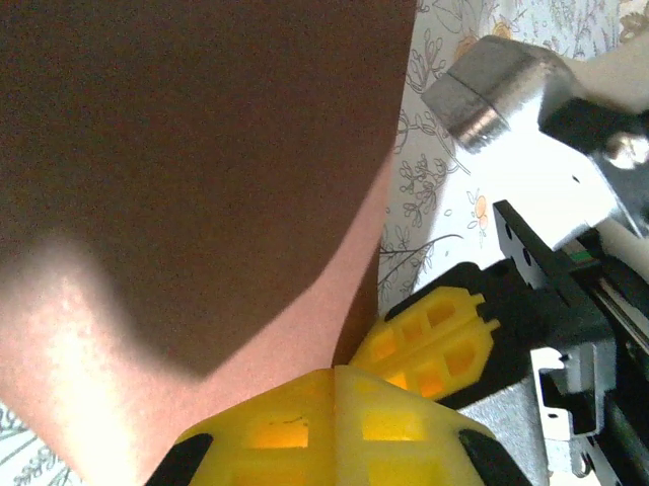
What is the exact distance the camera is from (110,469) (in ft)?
0.294

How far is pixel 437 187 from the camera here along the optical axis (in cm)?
18.0

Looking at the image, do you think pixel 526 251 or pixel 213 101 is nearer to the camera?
pixel 213 101

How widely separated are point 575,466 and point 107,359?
136 mm

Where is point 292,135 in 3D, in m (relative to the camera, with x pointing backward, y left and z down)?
(-0.118, 0.011, -0.033)

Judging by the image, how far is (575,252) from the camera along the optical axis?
0.121m

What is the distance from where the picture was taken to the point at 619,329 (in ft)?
0.338

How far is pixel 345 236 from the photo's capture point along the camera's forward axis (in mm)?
139

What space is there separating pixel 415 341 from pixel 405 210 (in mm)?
58

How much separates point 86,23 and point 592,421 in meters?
0.158

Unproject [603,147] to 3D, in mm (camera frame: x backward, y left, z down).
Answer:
(-68, -48, -17)

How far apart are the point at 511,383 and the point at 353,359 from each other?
61mm

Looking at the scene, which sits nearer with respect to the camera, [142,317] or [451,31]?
[142,317]

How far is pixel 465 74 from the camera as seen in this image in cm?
9.2

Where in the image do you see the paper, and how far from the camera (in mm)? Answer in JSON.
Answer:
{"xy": [203, 153], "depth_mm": 99}

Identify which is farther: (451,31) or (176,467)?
(451,31)

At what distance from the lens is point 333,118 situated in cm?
12.9

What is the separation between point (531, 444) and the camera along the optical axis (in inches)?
4.23
